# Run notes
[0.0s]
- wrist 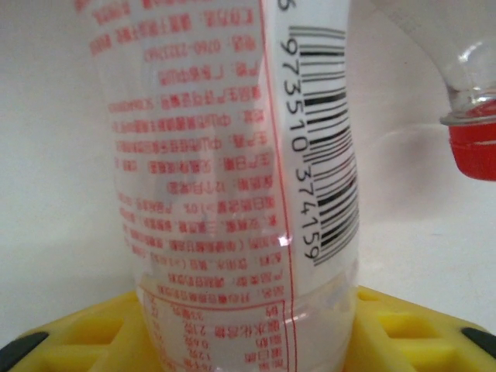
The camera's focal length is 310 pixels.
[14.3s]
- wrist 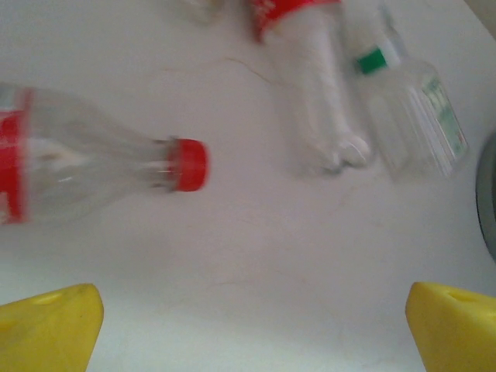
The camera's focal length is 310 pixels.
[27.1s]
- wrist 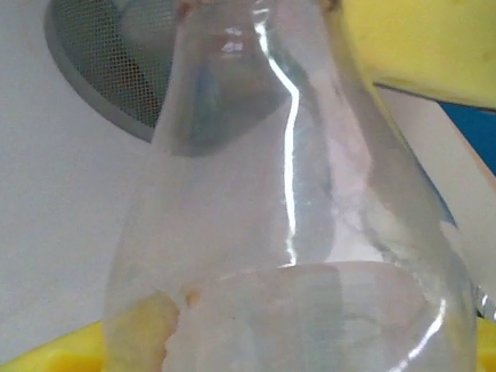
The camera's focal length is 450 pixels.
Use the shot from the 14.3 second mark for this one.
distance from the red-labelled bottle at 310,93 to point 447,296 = 0.171m.
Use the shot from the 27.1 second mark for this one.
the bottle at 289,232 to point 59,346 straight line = 0.050m.
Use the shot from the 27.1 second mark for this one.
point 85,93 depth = 0.375m.
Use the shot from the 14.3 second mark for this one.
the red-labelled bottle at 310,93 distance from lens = 0.220m.
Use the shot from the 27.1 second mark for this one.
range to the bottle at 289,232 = 0.049m.
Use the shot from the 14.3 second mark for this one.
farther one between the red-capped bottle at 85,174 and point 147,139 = Point 147,139.
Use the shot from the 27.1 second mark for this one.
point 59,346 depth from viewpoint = 0.077m.
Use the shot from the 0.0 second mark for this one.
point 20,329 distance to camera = 0.100m.
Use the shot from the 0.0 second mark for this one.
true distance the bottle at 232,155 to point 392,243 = 0.095m.
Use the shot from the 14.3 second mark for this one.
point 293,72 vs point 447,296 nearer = Point 447,296.
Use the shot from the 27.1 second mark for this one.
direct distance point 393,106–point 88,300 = 0.508m.
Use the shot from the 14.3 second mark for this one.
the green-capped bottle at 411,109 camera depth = 0.260m.
